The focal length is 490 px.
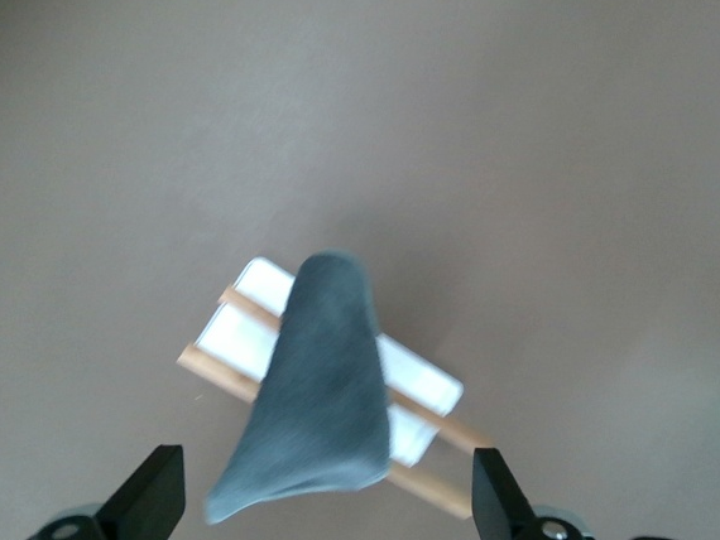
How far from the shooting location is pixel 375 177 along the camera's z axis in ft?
1.490

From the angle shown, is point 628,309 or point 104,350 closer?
point 104,350

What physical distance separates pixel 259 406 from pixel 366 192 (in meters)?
0.223

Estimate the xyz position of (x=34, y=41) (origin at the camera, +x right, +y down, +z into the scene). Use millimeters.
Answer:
(-270, -190, 405)

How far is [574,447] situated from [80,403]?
481mm

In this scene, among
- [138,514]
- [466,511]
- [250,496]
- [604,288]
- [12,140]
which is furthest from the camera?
[604,288]

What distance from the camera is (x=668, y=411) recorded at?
518mm

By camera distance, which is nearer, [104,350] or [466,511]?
[466,511]

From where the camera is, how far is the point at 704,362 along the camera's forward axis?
52.0 centimetres

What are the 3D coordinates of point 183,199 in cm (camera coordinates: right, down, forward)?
(-15.5, -6.2, 43.1)

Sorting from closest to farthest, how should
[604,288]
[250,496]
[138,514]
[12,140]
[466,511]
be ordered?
[138,514] < [250,496] < [466,511] < [12,140] < [604,288]

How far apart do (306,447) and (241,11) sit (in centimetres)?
36.5

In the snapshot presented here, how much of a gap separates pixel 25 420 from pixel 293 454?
27.7 cm

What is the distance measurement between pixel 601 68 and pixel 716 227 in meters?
0.209

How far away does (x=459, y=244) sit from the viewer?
1.544ft

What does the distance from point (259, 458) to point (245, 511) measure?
19.4cm

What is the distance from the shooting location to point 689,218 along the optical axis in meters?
0.505

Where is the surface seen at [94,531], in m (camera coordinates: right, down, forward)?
(-0.057, 0.056, 0.103)

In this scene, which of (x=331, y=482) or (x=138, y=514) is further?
(x=331, y=482)

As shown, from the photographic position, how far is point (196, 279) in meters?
0.438

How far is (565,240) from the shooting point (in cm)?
48.7

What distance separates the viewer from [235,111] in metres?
0.432

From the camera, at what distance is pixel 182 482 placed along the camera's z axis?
14.9 centimetres
